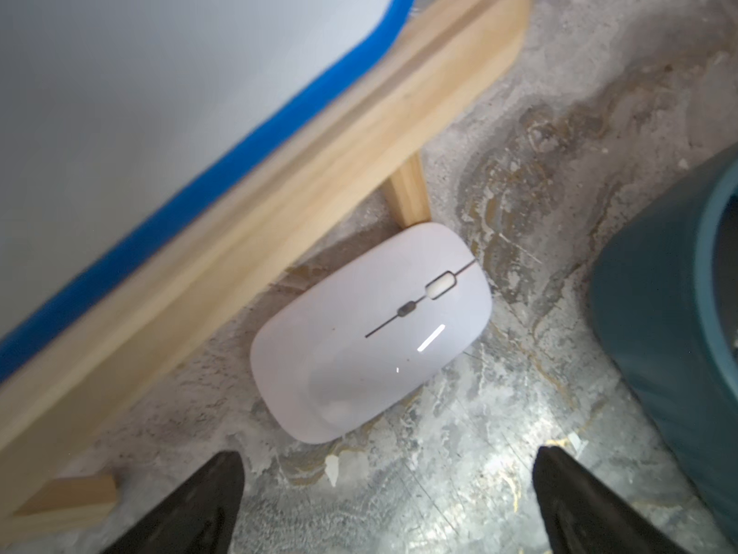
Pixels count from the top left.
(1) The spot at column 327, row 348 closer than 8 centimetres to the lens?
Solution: no
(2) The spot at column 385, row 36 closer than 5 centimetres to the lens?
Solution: no
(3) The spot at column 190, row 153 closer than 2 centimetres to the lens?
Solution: no
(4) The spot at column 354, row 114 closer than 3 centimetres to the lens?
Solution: no
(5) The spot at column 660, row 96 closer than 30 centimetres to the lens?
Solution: yes
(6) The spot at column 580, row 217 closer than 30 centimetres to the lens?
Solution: yes
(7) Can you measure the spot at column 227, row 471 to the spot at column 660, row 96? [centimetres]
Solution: 25.9 centimetres
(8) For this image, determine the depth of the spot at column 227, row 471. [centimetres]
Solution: 8.4 centimetres
